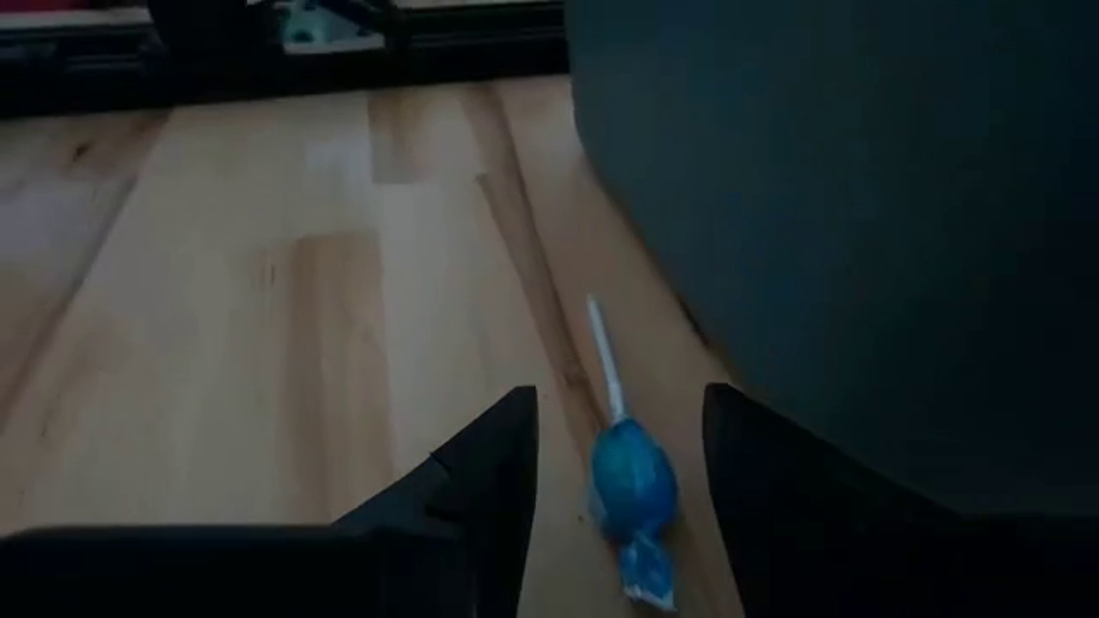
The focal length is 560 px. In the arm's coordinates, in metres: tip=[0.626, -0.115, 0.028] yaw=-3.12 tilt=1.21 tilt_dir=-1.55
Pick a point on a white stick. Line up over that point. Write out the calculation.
White stick: at (620, 414)
Where the gripper would land: (602, 465)
Offset right in the picture ≈ 0.006 m
Offset up in the picture ≈ 0.021 m
Picture right, in the arm's axes = (cos(yaw), sin(yaw)) = (cos(-3.12), sin(-3.12)) = (-1.000, -0.022)
Picture up, in the arm's axes = (-sin(yaw), cos(yaw)) = (0.022, -1.000)
Move = offset right × picture right + offset up × picture up = 0.006 × (-1.000, -0.022) + 0.021 × (0.022, -1.000) = (-0.006, -0.021) m
Goal = tip + move = (0.626, -0.115) + (-0.006, -0.021) = (0.620, -0.136) m
Distance to move = √((-0.006)² + (-0.021)²) = 0.022 m
Lined up before the move (within 0.02 m)? 0.022 ≥ 0.02, so no
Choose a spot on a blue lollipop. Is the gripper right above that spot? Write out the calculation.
Blue lollipop: at (631, 495)
Where the gripper would land: (602, 465)
Offset right in the picture ≈ 0.005 m
Offset up in the picture ≈ -0.007 m
Picture right, in the arm's axes = (cos(yaw), sin(yaw)) = (cos(-3.12), sin(-3.12)) = (-1.000, -0.022)
Picture up, in the arm's axes = (-sin(yaw), cos(yaw)) = (0.022, -1.000)
Move = offset right × picture right + offset up × picture up = 0.005 × (-1.000, -0.022) + (-0.007) × (0.022, -1.000) = (-0.005, 0.007) m
Goal = tip + move = (0.626, -0.115) + (-0.005, 0.007) = (0.621, -0.108) m
Distance to move = √((-0.005)² + 0.007²) = 0.009 m
Lined up (within 0.02 m)? 0.009 < 0.02, so yes
